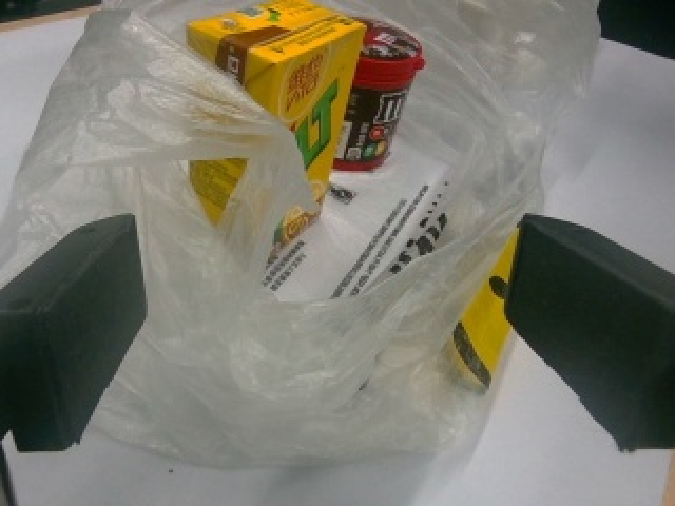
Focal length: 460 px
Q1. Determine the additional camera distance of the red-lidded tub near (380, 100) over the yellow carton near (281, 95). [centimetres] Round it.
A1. 10 centimeters

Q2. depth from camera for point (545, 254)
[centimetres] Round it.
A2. 9 centimeters

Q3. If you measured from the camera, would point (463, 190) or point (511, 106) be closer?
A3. point (463, 190)

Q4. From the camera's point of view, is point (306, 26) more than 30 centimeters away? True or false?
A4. false

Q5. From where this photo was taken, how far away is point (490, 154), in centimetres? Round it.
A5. 31 centimeters

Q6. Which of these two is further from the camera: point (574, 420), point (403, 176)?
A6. point (403, 176)

